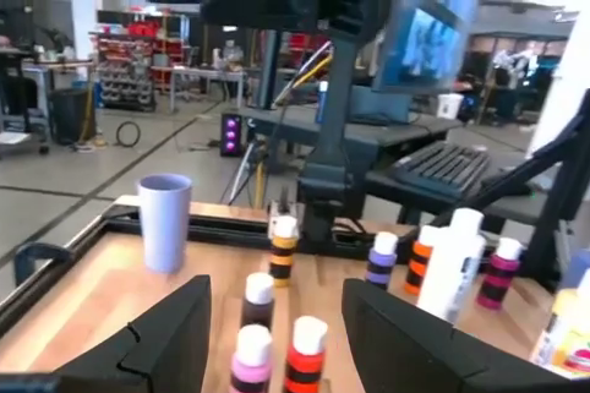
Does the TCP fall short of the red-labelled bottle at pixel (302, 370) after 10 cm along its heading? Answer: Yes.
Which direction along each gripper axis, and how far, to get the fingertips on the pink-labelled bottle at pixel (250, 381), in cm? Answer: It's 0 cm left, 17 cm down and 16 cm forward.
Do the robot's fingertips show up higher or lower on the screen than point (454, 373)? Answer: The robot's fingertips are higher in the picture.
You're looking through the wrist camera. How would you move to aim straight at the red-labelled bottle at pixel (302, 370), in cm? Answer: Shift it 4 cm right and 18 cm down.
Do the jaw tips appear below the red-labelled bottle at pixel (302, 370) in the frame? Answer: No.
